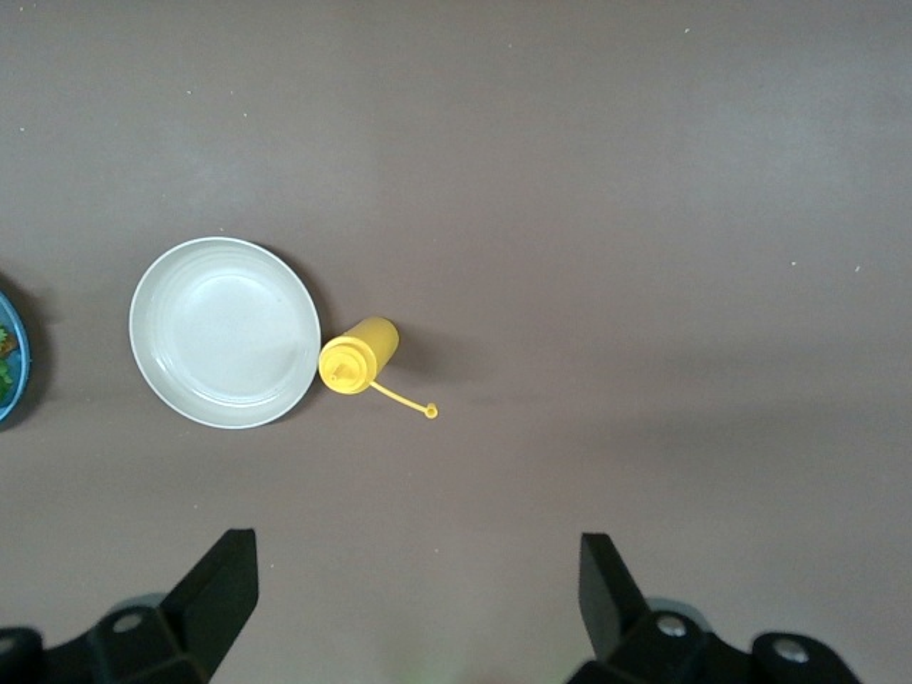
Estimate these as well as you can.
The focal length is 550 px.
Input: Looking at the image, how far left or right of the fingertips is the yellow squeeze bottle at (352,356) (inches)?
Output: 2.7 inches left, roughly.
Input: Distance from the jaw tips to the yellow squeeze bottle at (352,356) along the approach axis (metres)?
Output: About 0.271 metres, forward only.
